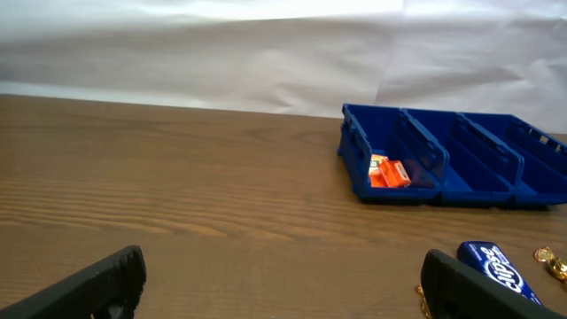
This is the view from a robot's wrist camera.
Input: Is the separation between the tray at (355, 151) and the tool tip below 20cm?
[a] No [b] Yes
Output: [a] No
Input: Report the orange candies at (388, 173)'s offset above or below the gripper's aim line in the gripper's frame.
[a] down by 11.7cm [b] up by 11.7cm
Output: [a] down by 11.7cm
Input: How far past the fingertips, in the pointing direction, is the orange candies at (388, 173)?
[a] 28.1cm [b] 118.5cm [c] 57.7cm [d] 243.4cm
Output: [a] 28.1cm
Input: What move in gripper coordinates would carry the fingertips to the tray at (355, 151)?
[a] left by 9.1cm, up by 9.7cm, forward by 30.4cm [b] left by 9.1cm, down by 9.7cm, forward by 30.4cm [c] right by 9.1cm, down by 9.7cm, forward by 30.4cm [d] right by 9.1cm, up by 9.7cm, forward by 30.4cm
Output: [c] right by 9.1cm, down by 9.7cm, forward by 30.4cm
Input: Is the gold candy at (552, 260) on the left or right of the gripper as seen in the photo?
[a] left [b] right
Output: [b] right
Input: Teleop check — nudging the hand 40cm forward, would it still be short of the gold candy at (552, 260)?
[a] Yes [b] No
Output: [b] No
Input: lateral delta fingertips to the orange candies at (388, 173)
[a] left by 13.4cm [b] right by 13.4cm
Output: [b] right by 13.4cm
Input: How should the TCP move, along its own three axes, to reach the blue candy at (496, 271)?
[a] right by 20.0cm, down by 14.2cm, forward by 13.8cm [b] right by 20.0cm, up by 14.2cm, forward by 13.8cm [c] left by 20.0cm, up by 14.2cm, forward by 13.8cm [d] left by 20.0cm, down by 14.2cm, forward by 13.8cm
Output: [a] right by 20.0cm, down by 14.2cm, forward by 13.8cm
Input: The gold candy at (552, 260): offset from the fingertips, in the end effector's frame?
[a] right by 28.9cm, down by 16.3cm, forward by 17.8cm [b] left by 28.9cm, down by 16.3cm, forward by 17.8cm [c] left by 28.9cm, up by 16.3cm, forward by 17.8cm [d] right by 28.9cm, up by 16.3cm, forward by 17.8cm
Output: [a] right by 28.9cm, down by 16.3cm, forward by 17.8cm
